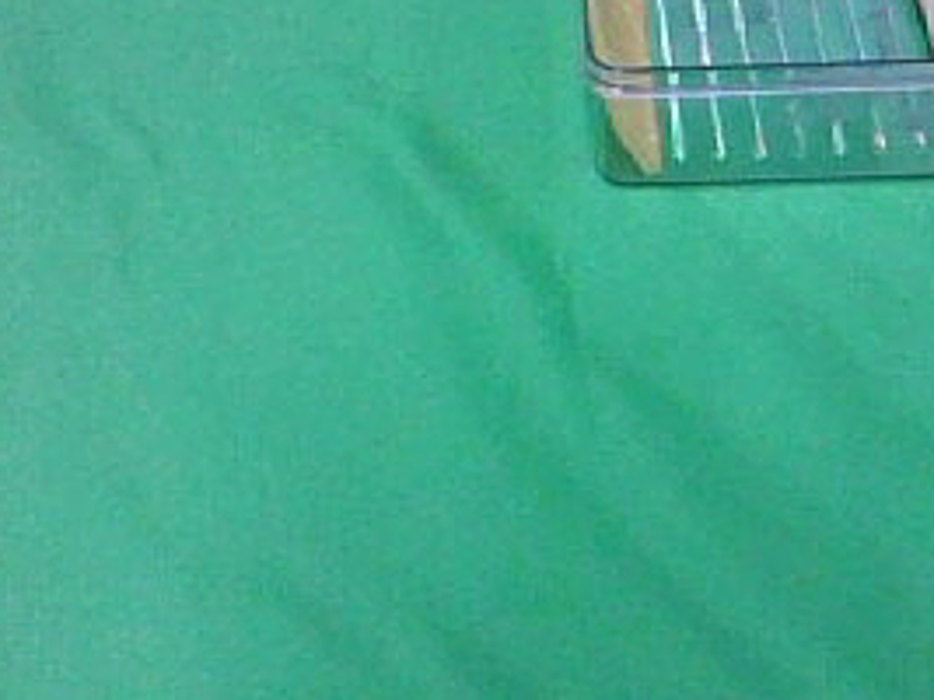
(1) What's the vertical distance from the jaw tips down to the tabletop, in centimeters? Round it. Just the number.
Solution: 25
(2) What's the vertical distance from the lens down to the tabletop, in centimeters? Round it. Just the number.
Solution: 36
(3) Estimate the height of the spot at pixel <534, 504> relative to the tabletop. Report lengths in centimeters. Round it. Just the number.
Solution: 0
